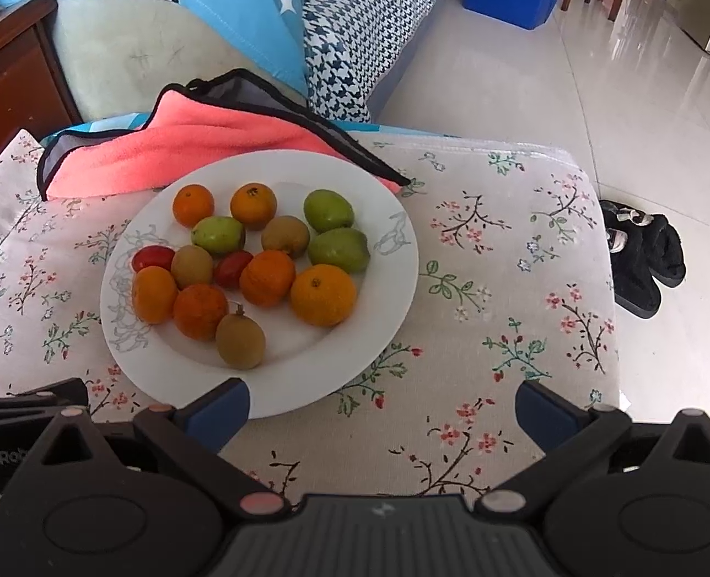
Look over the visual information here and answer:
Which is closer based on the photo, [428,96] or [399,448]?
[399,448]

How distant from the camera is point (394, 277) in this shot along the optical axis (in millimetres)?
235

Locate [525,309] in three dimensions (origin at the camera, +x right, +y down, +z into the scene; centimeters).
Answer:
(10.5, 1.3, 23.9)

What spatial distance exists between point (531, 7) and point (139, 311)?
65.86 inches

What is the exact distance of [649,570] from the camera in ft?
0.109

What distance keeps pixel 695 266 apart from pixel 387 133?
0.769 m

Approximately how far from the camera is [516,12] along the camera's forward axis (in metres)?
1.259

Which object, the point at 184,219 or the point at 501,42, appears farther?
the point at 501,42

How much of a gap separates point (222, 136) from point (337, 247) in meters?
0.156

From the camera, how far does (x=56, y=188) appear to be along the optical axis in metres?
0.295

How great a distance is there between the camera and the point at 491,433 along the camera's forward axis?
0.649 ft

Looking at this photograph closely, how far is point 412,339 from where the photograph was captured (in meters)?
0.229

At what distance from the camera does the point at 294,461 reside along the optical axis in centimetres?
19.1

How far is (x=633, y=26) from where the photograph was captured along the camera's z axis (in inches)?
62.41

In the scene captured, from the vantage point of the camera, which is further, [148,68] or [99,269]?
[148,68]

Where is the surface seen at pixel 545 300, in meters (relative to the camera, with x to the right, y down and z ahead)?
(0.121, 0.008, 0.242)

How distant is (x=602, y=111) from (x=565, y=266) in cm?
105.1

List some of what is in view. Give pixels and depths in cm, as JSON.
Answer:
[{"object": "white plate", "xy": [388, 291], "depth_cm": 23.0}, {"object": "pink cloth", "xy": [195, 136], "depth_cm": 30.0}]
